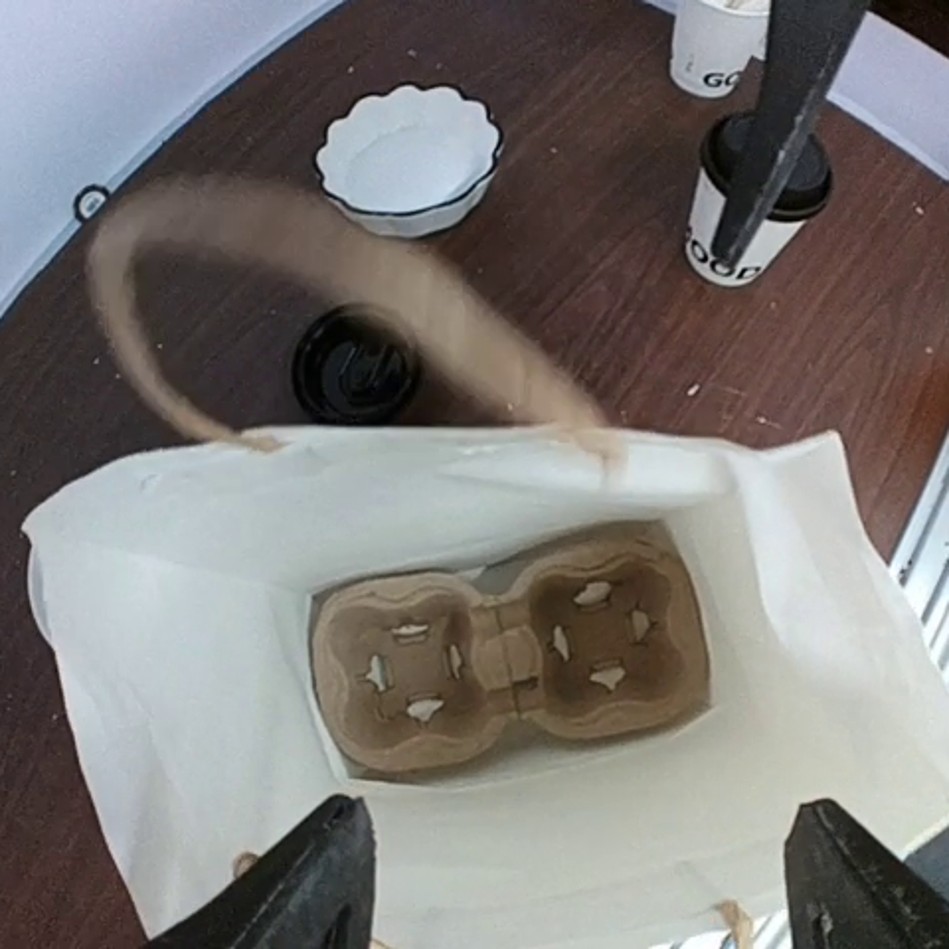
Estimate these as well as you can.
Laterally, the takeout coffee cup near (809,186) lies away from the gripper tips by 13.7cm right.
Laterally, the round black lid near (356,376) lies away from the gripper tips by 15.0cm left.
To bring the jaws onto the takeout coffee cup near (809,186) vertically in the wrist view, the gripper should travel 10.9cm up.
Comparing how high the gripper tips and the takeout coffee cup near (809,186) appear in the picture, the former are lower.
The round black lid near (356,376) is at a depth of 42.4cm.
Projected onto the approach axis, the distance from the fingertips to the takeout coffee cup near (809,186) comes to 34.0cm.
